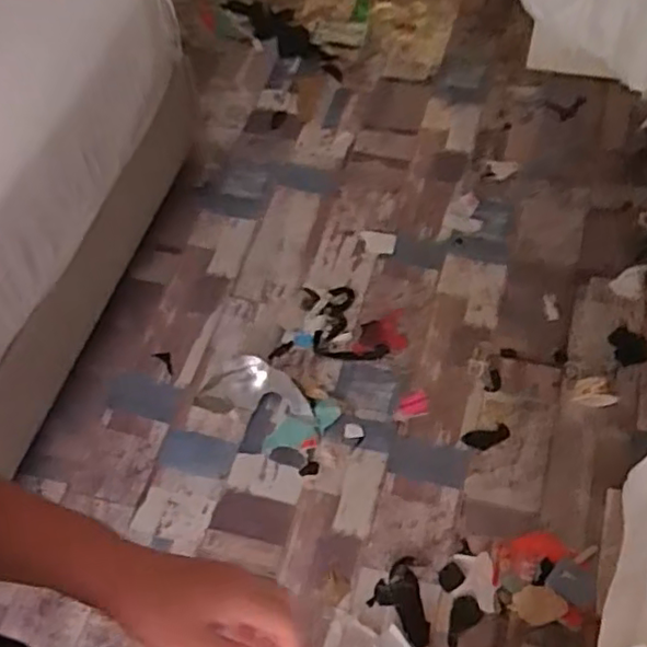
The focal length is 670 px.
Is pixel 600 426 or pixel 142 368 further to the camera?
pixel 142 368

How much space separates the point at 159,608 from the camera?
387mm

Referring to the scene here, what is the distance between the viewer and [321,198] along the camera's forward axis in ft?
6.122

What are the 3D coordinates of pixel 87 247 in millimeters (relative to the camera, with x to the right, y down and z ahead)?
(-600, -168, 1798)

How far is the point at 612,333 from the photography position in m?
1.578

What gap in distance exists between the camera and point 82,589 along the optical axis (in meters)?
0.387

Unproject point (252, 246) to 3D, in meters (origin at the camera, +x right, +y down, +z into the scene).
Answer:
(-0.176, -0.168, 1.751)

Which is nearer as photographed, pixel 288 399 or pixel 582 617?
pixel 582 617

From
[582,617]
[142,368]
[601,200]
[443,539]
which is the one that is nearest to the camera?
[582,617]

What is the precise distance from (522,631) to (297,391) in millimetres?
693

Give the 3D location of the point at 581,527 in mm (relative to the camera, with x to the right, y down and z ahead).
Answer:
(516, 411, 1279)

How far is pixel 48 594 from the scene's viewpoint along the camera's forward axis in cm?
122.9

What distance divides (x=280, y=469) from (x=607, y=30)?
1164mm

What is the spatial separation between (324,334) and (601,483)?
2.276 ft

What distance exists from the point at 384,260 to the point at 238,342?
1.417ft

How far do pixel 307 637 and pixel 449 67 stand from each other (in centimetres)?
175.1

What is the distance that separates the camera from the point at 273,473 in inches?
55.33

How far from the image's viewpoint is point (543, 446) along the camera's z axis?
1414 mm

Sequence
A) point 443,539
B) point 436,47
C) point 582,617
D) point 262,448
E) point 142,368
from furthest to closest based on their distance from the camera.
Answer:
1. point 436,47
2. point 142,368
3. point 262,448
4. point 443,539
5. point 582,617

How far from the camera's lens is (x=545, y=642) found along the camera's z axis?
116.1 centimetres

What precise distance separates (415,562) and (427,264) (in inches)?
30.44

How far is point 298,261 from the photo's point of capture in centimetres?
172.1

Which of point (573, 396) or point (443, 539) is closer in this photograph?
point (443, 539)
